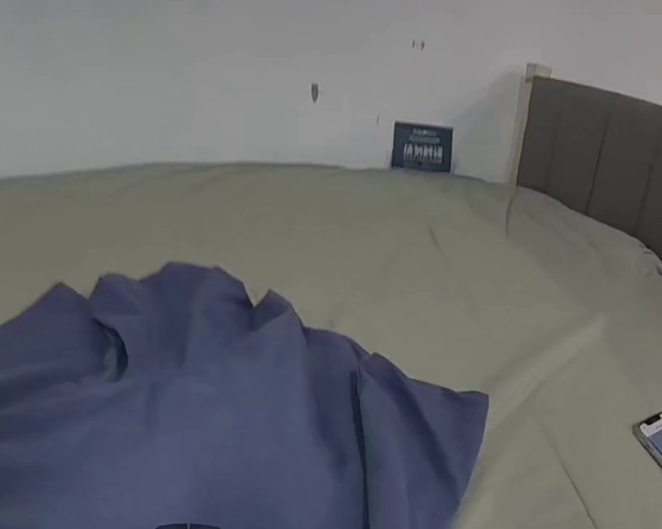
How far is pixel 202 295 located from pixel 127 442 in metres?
0.18

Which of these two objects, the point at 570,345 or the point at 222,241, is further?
the point at 222,241

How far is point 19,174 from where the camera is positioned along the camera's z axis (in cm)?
101.3

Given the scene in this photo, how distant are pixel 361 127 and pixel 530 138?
17.90 inches

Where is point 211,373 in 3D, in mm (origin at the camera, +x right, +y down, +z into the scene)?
(-93, 86, 350)

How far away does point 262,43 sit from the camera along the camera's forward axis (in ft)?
3.48

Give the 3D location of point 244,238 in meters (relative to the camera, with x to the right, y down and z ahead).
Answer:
(-0.118, -0.037, 0.638)

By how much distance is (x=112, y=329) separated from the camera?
0.38 meters

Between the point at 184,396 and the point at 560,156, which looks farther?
the point at 560,156

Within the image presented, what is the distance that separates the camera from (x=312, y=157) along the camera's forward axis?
120.6 cm

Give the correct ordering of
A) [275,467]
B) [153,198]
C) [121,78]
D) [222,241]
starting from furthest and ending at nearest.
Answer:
[121,78] → [153,198] → [222,241] → [275,467]

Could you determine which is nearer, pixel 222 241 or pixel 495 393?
pixel 495 393

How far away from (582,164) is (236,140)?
0.83 m

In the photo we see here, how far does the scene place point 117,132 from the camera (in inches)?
41.31

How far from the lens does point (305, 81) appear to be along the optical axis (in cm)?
112.3

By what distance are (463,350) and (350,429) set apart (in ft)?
0.65

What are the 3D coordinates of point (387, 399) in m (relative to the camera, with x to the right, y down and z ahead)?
(0.042, 0.092, 0.318)

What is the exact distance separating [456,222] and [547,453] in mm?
518

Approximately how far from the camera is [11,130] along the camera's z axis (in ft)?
3.16

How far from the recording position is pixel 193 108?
1.08 metres

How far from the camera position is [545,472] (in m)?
0.33

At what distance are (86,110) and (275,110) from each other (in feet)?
1.56

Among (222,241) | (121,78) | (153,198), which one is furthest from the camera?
(121,78)
